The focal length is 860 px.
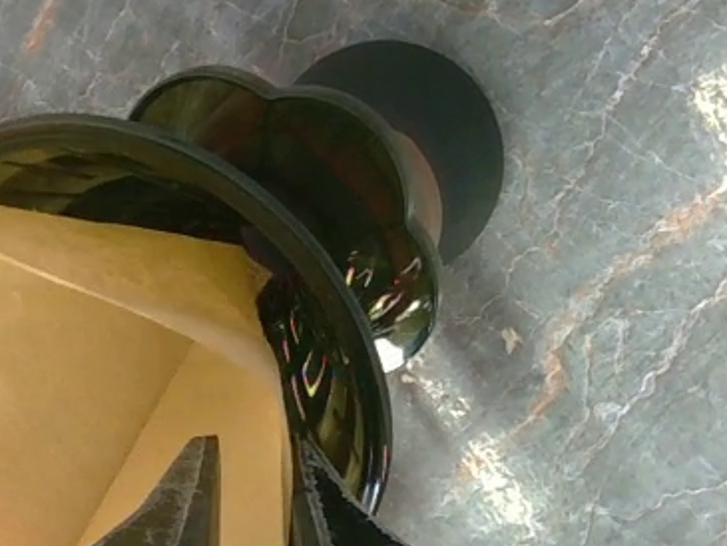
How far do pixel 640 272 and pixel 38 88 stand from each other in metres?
0.262

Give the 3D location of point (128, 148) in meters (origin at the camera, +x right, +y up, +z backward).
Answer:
(-0.037, 0.020, -0.135)

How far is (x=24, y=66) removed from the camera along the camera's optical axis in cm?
37.2

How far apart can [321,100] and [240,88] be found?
0.062ft

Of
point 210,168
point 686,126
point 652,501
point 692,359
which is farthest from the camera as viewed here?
point 652,501

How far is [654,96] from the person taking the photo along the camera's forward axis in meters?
0.313

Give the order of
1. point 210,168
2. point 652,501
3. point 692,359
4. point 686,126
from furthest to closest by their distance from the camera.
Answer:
point 652,501, point 692,359, point 686,126, point 210,168

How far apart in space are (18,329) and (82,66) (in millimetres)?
250

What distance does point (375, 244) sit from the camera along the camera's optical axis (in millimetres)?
202

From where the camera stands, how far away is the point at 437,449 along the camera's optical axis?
0.382 m

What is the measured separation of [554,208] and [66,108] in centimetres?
21.1

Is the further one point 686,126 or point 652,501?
point 652,501

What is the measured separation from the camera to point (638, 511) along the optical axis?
366mm

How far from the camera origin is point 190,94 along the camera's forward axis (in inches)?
7.84

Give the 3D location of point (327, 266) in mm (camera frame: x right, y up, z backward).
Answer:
(-6, 1, -137)

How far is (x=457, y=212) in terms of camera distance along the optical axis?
12.55 inches

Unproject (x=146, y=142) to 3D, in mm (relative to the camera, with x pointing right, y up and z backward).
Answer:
(-34, 20, -134)

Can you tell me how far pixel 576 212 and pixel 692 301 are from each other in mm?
54

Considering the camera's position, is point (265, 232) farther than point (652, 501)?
No

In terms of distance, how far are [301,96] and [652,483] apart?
0.245m

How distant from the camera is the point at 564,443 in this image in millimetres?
365

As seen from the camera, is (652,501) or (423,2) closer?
(423,2)

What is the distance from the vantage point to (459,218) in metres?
0.320
